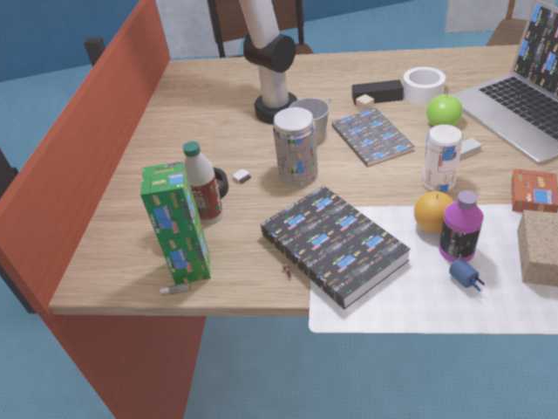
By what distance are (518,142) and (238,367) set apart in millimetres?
1148

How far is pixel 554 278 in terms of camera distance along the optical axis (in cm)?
80.5

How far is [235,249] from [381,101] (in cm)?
56.7

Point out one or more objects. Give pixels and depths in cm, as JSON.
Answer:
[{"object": "book", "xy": [372, 137], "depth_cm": 113.6}, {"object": "block", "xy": [364, 103], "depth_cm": 120.9}, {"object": "bottle", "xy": [202, 184], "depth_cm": 93.5}]

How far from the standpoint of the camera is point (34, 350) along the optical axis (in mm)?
1868

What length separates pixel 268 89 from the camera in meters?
1.192

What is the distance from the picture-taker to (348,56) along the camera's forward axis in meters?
1.447

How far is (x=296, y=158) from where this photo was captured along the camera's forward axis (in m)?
1.007

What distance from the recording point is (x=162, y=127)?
127.4 cm

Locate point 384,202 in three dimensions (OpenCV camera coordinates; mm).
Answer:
(210, -13, 1002)

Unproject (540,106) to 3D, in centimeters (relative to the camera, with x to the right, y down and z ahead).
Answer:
(60.7, -24.0, 116.3)

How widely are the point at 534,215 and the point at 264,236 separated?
0.479m

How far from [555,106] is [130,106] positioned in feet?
3.308

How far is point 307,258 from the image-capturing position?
2.871 ft

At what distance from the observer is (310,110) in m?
1.171
